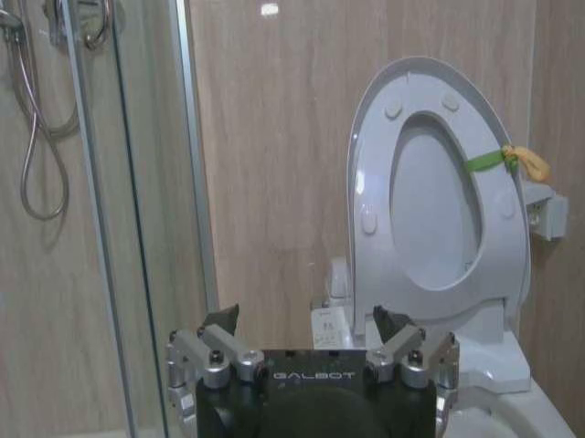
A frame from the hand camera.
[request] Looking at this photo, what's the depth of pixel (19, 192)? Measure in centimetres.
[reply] About 95.0 centimetres.
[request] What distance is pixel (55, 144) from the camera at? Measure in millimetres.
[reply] About 938 millimetres.
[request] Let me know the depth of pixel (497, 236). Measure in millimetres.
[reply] About 621 millimetres.
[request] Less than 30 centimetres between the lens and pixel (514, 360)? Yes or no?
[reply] No.
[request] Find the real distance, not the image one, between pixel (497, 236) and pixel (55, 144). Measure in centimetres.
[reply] About 125.1 centimetres.
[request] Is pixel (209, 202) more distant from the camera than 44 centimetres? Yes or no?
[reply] Yes.
